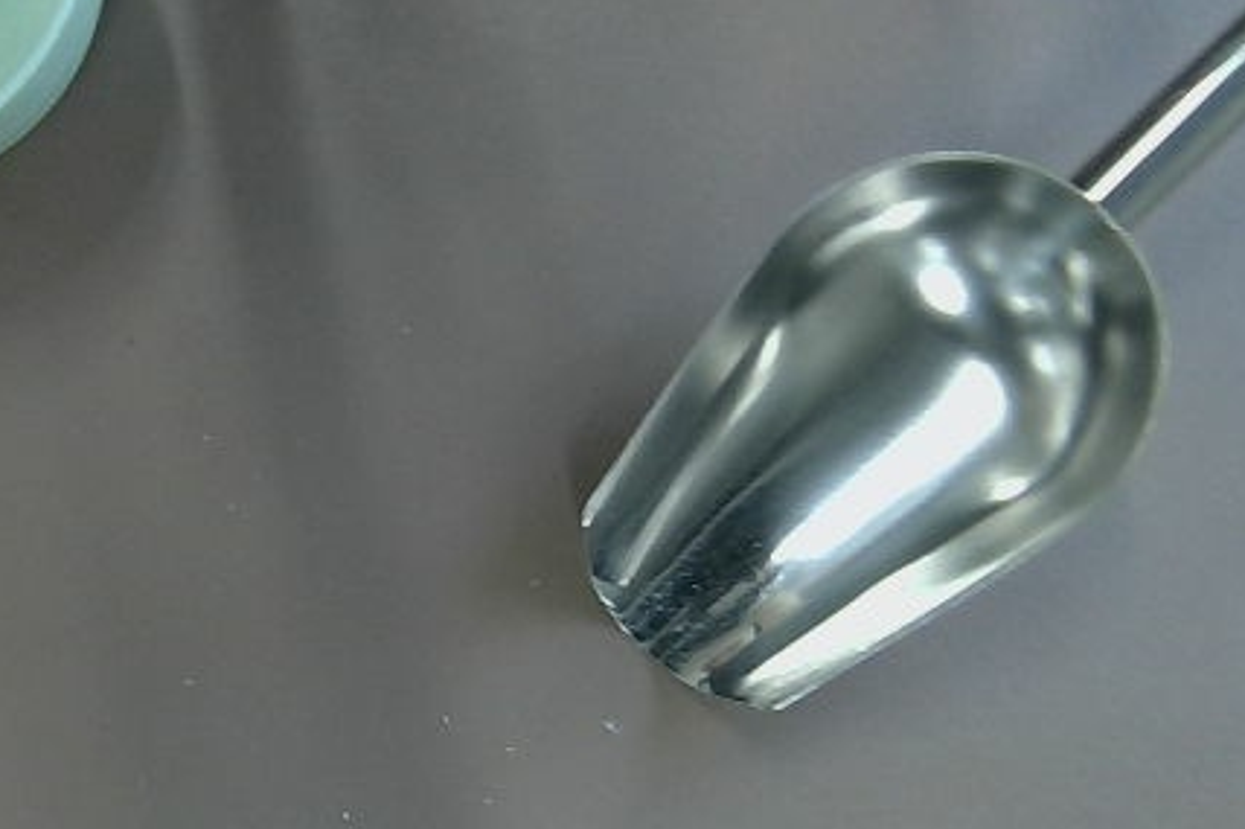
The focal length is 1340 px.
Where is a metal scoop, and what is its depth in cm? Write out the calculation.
Pixel: (923, 388)
Edges: (894, 164), (1147, 417)
Apparent span = √((1147 - 894)² + (417 - 164)²) = 358 px
True span ≈ 8.3 cm
Depth = focal length × true span / apparent span = 1340 × 8.3 / 358 = 31.1 cm
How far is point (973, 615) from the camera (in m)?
0.349
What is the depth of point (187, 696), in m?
0.369
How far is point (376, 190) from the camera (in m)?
0.372
